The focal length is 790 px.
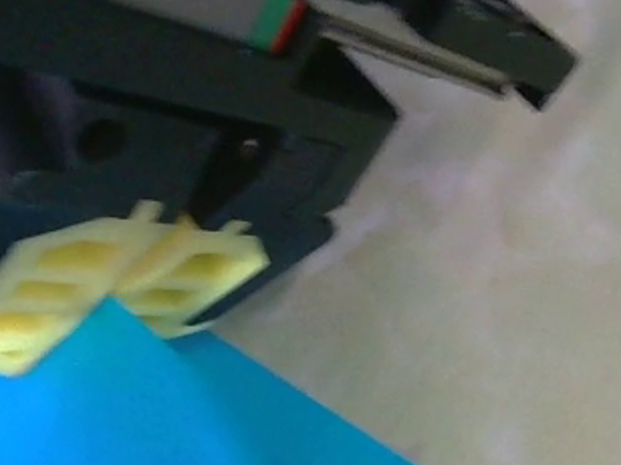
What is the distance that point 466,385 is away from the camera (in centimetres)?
14.5

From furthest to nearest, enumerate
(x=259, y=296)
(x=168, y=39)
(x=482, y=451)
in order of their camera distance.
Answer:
(x=259, y=296)
(x=482, y=451)
(x=168, y=39)

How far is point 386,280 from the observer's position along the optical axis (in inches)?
6.31

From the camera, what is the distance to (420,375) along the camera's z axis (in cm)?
14.8

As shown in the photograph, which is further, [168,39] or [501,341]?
[501,341]

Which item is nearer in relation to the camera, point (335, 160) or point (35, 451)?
point (335, 160)

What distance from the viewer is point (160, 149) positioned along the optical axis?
0.096m

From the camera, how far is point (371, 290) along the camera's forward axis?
16.0 cm

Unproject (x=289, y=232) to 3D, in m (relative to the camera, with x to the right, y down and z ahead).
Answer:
(-0.003, 0.000, 0.119)

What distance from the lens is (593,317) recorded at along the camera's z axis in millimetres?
146

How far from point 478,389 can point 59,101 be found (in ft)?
0.300

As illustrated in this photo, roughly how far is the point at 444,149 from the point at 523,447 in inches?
2.62

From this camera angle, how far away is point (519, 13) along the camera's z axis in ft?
0.389

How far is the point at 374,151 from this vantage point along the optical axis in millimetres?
112

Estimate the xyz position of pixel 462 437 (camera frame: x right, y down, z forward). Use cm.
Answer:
(2.8, 3.7, 14.0)

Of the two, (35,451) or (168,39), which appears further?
(35,451)

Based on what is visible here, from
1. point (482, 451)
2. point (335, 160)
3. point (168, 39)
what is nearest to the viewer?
point (168, 39)

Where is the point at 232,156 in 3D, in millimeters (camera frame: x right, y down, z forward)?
(-10, -10, 105)

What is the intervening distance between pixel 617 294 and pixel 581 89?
0.160 ft

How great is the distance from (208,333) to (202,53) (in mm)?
85

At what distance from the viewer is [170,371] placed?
15.0 centimetres

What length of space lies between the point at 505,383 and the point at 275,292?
0.165 ft

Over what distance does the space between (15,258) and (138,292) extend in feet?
0.082
